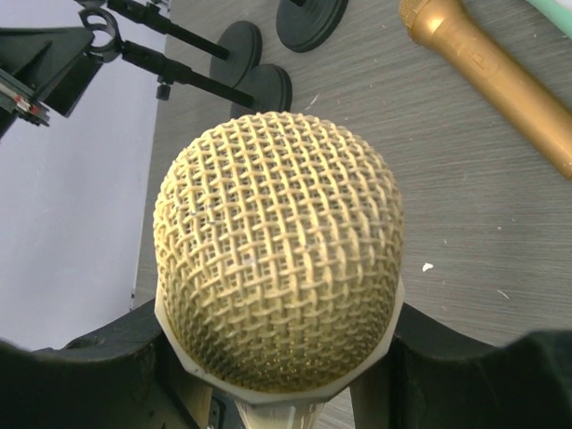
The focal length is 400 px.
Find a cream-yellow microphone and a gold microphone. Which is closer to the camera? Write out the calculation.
Cream-yellow microphone: at (279, 214), depth ≈ 7.3 cm
Gold microphone: at (438, 21), depth ≈ 32.7 cm
Comparison: 7.3 < 32.7
Answer: cream-yellow microphone
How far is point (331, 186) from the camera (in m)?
0.076
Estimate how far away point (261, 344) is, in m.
0.073
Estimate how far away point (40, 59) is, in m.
0.342
